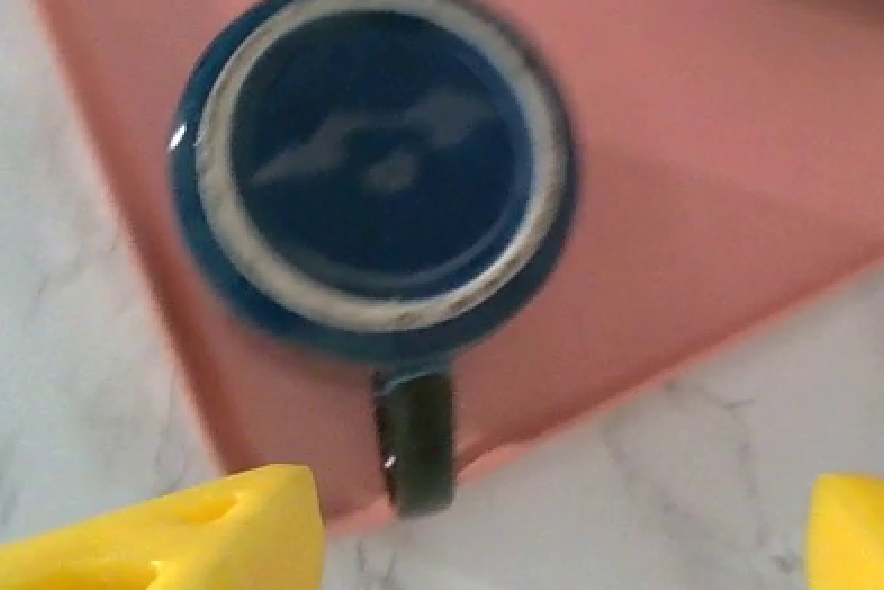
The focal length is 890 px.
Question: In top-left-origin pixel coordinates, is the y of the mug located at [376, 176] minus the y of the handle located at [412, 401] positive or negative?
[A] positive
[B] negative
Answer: B

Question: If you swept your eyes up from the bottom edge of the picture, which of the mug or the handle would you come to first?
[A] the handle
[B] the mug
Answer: A

